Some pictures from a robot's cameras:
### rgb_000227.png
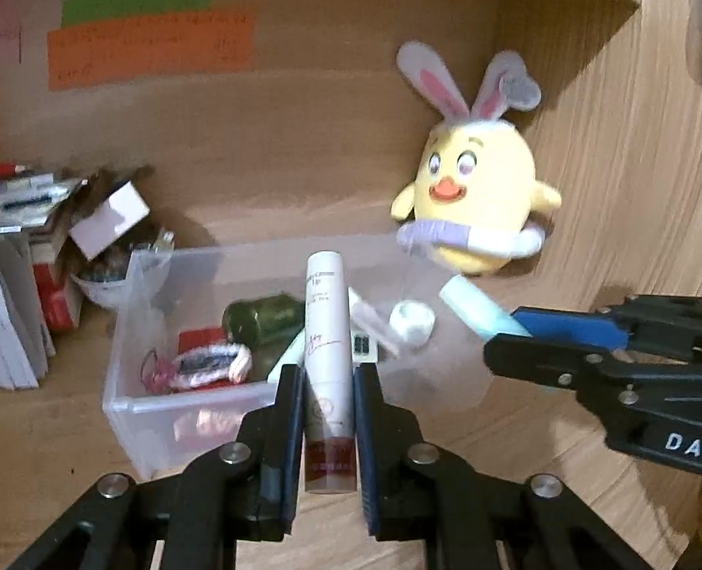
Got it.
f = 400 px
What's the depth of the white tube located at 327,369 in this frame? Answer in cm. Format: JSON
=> {"result_cm": 11.8}
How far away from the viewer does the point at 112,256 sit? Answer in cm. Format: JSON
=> {"result_cm": 30.6}
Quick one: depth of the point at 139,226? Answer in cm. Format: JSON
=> {"result_cm": 35.4}
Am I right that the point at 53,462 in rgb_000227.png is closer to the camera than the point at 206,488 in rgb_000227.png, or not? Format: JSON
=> {"result": false}
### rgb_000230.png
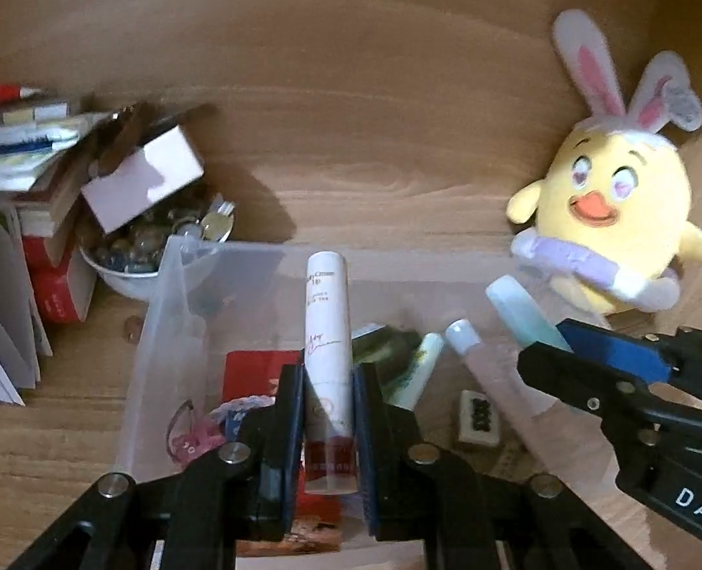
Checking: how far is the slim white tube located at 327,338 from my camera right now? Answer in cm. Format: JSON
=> {"result_cm": 12.5}
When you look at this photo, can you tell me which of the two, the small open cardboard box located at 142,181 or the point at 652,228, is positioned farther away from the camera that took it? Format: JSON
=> {"result": "point at 652,228"}
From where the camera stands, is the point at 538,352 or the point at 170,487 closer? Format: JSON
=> {"result": "point at 170,487"}
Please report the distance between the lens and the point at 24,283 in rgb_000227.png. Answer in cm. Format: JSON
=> {"result_cm": 23.3}
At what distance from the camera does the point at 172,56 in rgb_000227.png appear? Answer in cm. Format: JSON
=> {"result_cm": 30.8}
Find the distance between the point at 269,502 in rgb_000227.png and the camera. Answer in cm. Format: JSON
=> {"result_cm": 6.9}
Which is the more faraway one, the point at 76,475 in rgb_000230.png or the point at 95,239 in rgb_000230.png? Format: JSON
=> {"result": "point at 95,239 in rgb_000230.png"}
